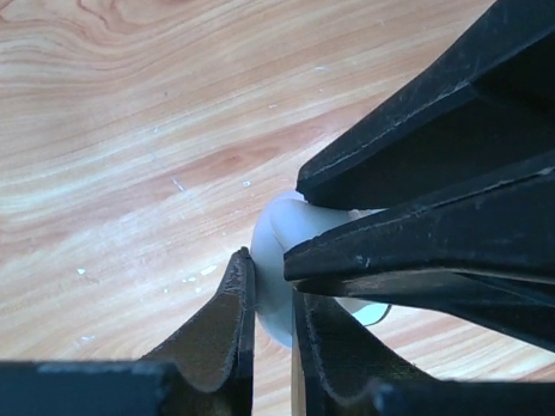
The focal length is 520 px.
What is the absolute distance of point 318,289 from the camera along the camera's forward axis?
0.343ft

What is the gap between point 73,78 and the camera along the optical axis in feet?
0.88

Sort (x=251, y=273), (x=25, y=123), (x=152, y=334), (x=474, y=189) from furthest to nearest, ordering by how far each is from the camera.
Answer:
1. (x=152, y=334)
2. (x=25, y=123)
3. (x=251, y=273)
4. (x=474, y=189)

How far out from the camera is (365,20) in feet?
0.92

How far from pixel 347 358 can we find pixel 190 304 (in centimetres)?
23.0

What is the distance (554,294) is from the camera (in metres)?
0.07

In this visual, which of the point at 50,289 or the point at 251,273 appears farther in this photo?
the point at 50,289

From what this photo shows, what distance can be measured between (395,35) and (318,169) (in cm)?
21.3

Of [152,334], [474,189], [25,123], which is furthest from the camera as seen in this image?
[152,334]

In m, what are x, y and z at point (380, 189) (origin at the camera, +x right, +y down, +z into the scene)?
(0.020, -0.004, 0.098)

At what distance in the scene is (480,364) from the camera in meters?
0.33

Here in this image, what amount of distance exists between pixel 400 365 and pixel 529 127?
0.04m

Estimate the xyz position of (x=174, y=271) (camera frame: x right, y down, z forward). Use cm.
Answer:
(-5.9, 3.6, 29.4)

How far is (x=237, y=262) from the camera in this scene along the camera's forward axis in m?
0.14

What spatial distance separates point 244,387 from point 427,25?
0.26 meters

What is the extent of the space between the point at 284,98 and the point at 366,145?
0.665 feet

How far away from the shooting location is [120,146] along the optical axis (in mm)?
277

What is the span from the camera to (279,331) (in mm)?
135

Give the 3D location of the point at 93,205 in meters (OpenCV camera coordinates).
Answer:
(-0.100, -0.002, 0.281)

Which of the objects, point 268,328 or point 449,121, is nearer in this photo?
point 449,121

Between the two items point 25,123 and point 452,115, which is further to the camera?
point 25,123

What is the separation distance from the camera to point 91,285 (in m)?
0.29
